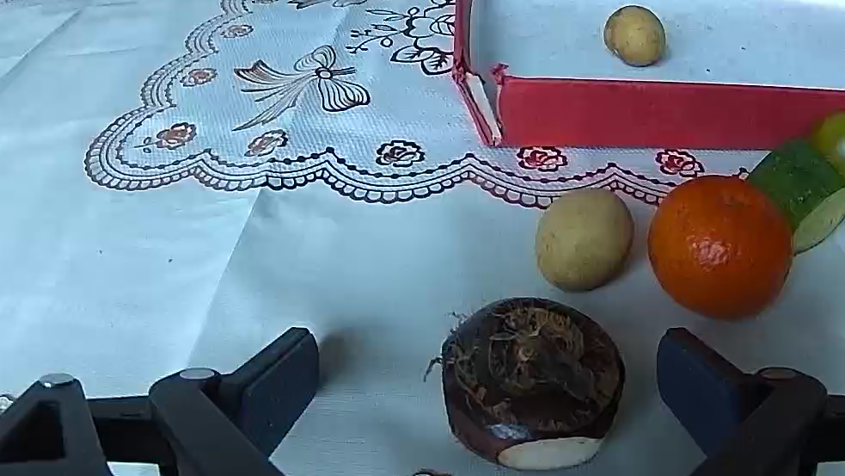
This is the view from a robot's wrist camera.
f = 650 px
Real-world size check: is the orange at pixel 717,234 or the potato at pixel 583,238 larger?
orange

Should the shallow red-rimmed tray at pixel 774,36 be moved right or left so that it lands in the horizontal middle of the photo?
left

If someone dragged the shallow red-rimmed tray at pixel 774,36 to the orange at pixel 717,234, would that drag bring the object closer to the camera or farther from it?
closer

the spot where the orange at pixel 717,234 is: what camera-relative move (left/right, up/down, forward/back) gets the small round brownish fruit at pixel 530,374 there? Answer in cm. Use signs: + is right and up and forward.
5, 3, 3

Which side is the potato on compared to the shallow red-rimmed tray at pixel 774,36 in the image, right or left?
left

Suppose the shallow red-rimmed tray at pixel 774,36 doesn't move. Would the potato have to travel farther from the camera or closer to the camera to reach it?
farther

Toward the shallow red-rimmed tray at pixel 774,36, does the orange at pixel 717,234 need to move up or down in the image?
up

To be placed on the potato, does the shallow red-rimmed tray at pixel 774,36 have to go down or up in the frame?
down

